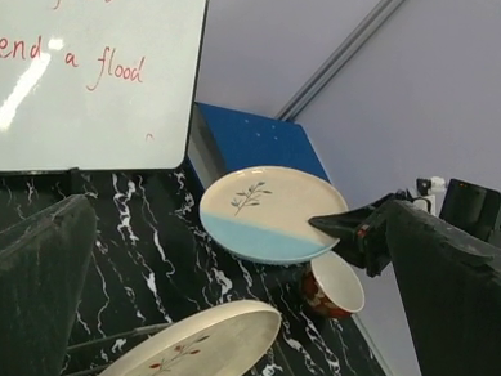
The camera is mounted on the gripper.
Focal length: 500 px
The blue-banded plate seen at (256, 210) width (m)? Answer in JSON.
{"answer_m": 0.166}
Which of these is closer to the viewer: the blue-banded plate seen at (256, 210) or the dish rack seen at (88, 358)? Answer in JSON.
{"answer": "dish rack"}
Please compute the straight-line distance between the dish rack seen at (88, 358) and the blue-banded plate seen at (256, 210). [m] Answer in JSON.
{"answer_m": 0.301}
